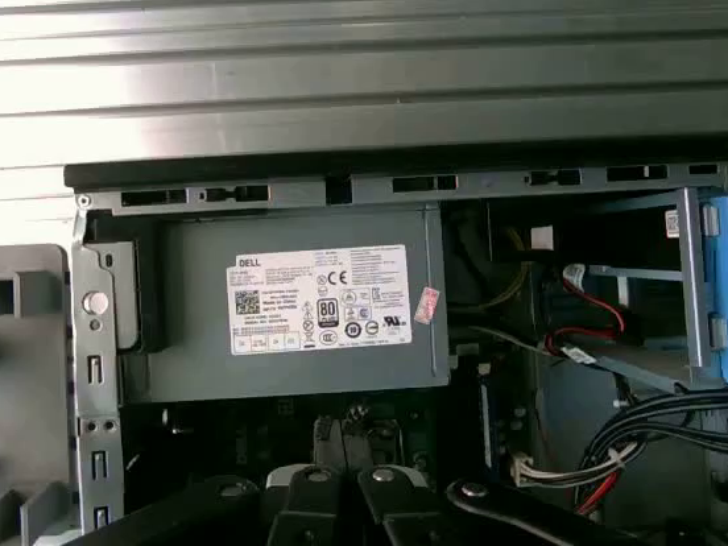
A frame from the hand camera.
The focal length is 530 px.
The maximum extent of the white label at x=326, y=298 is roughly 7.7 centimeters.
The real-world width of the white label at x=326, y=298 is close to 4.2 centimeters.
